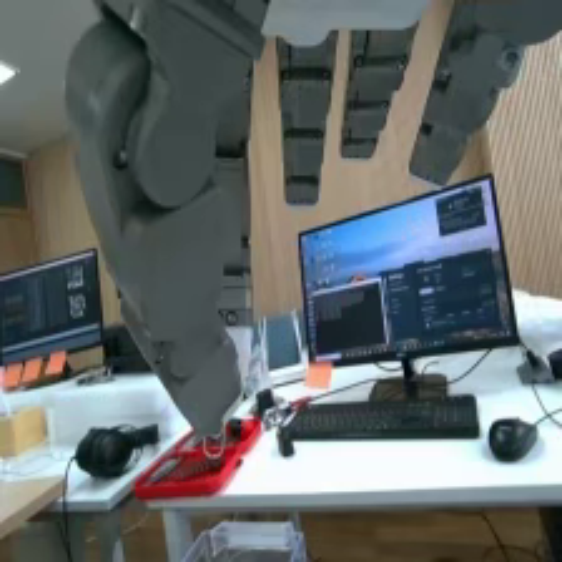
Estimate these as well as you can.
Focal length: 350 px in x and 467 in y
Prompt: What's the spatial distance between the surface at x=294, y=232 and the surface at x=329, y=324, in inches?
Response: approximately 72.3 in

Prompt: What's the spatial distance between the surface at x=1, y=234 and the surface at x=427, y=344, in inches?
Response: approximately 152.9 in

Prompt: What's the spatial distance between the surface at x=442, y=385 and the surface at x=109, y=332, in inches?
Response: approximately 45.5 in

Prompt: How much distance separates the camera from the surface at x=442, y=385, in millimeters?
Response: approximately 888 mm

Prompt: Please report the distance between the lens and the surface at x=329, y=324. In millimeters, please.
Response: approximately 1014 mm

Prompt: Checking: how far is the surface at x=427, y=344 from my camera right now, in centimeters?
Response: approximately 89.4 cm

